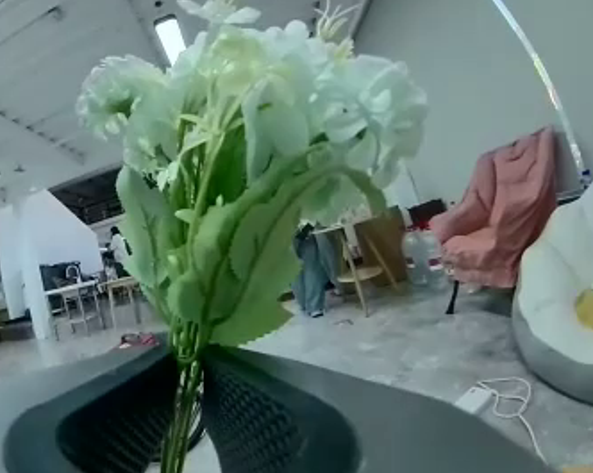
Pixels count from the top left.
The 3D distance between the point at (386, 245) and the point at (277, 9) comes to 2.61 m.
The depth of the point at (386, 245) minus the depth of the point at (267, 379) comes out to 2.66 m.
The camera is separated from the point at (277, 9) by 2.37 m.
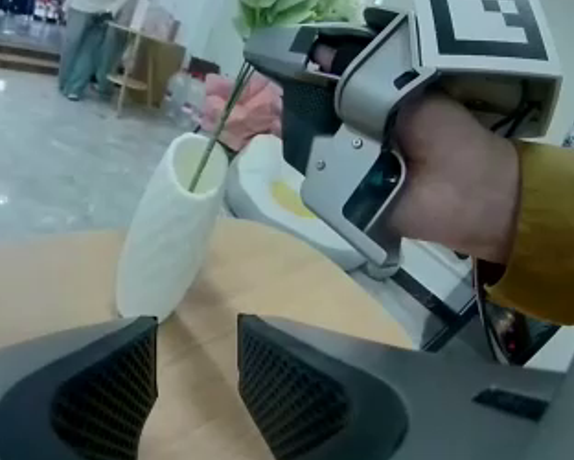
The 3D distance between the point at (41, 172) and the point at (348, 69) comes to 1.40 m.
The depth of the point at (184, 398) minus the depth of the point at (348, 69) comes out to 0.13 m.
The camera is separated from the point at (138, 183) by 1.29 m.
